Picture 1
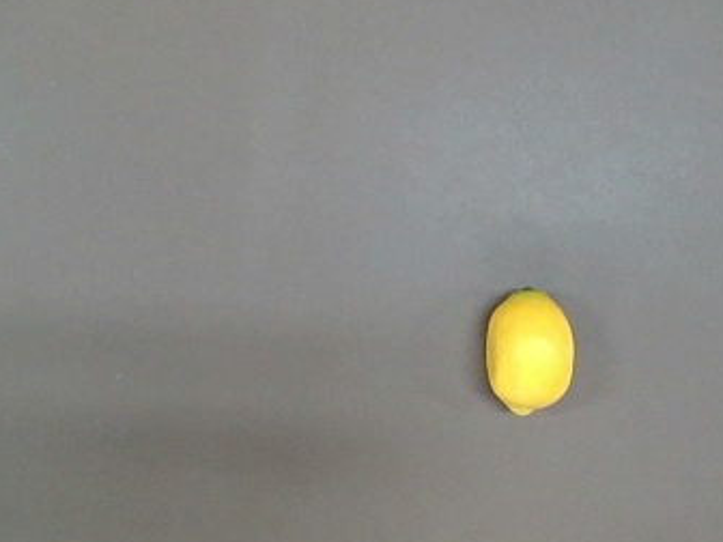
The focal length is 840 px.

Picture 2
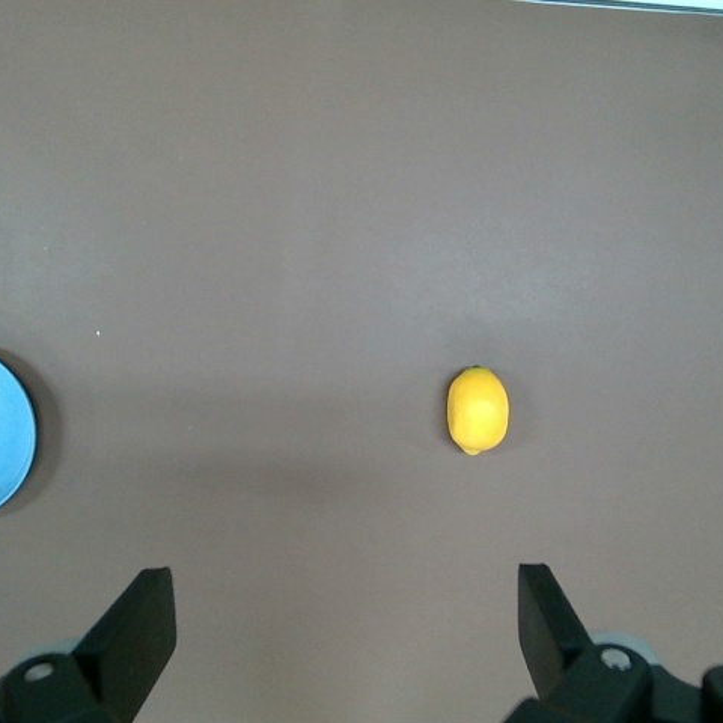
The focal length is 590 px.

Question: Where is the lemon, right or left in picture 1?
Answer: right

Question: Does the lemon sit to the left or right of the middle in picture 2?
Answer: right

